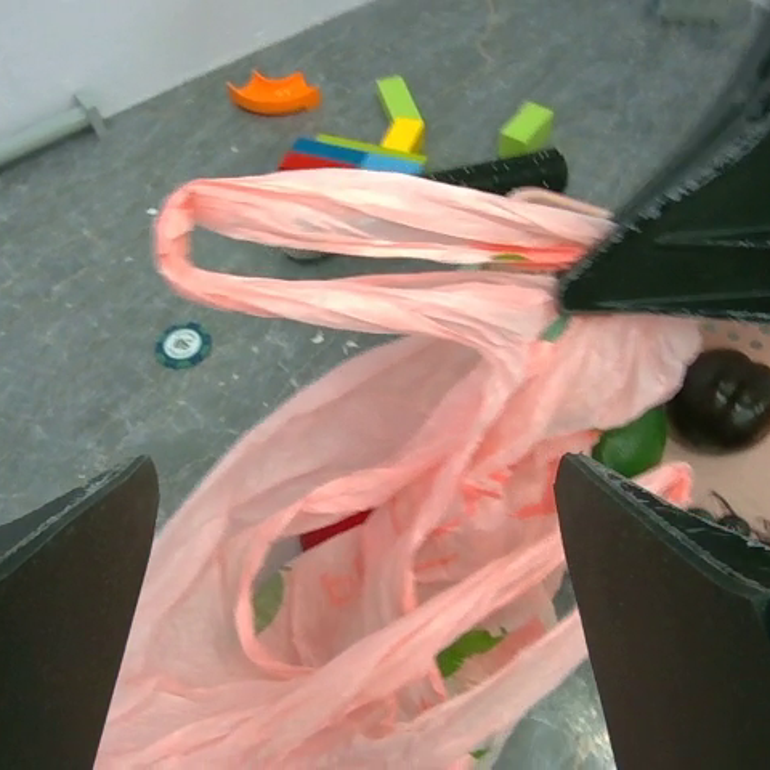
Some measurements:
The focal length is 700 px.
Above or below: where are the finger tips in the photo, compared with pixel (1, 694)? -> Above.
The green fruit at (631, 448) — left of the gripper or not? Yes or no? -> No.
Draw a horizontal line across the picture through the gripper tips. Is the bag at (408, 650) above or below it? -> Below.
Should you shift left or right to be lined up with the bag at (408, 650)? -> Right.
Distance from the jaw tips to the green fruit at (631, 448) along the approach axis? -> 13.0 centimetres.
